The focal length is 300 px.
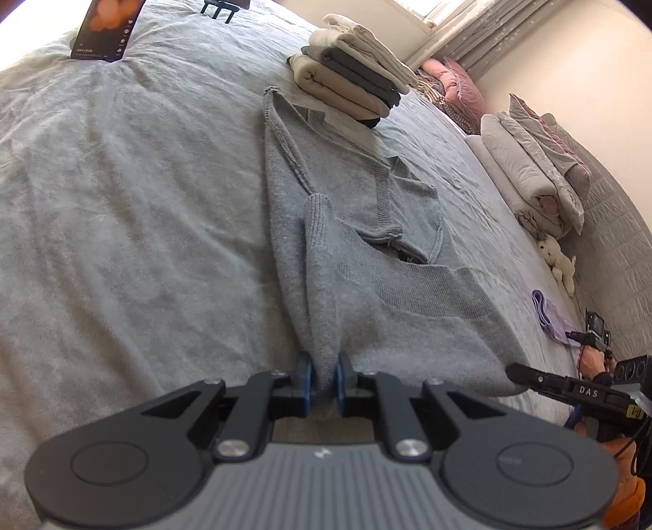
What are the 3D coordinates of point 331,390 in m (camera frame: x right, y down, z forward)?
(0.005, 0.048, 0.136)

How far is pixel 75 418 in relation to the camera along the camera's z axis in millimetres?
90

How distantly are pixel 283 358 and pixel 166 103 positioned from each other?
0.864 feet

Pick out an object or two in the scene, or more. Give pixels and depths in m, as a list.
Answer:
- wide bed [122, 203]: 0.159 m
- grey knit sweater [366, 228]: 0.291 m

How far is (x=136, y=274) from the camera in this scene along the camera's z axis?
0.477ft

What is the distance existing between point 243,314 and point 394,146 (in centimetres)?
50.4

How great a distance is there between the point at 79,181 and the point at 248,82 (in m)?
0.31

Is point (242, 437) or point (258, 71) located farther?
point (258, 71)

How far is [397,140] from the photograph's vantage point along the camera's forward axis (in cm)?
56.8

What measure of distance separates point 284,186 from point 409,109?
36.87 inches

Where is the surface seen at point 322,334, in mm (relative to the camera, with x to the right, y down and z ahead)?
(0, 24, 151)

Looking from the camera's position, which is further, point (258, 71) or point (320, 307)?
point (258, 71)

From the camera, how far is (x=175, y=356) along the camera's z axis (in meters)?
0.14

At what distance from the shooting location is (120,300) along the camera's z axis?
132mm

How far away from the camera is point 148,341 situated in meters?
0.13

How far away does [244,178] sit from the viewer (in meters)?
0.25

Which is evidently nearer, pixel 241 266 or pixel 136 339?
pixel 136 339

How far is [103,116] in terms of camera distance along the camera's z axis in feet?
0.58
